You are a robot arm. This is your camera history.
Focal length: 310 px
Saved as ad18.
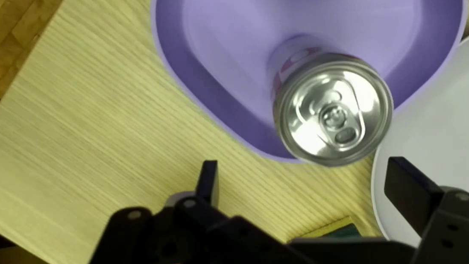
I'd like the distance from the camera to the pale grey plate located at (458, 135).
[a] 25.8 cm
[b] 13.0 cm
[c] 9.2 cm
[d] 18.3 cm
[a]
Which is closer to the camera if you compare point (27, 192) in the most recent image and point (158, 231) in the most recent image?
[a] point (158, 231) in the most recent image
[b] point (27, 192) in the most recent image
[a]
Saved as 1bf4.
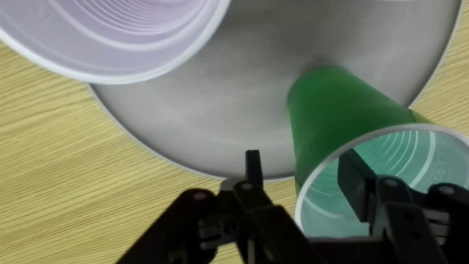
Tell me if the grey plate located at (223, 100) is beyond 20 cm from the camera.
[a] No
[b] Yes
[b]
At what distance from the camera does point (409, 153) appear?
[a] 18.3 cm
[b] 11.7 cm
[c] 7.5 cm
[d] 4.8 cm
[a]
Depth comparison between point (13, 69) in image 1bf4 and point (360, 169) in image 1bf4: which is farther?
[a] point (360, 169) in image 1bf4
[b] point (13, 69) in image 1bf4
[b]
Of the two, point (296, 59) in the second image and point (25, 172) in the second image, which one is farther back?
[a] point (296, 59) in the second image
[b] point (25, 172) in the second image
[b]
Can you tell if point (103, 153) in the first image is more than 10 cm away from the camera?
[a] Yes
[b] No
[a]
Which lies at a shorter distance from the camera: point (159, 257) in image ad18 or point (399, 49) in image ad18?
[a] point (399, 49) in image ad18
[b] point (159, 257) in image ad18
[b]
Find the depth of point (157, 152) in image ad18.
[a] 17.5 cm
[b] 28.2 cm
[b]
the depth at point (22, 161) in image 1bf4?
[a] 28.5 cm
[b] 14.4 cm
[a]
